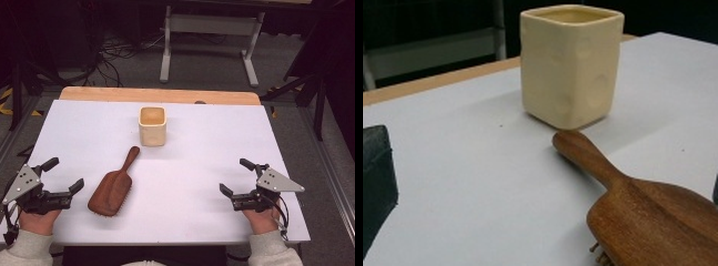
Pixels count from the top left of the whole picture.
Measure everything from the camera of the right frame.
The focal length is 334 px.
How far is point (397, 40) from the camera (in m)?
1.767
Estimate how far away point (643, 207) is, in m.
0.200
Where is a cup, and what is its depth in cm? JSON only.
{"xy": [570, 63], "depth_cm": 30.5}
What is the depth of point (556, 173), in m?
0.295
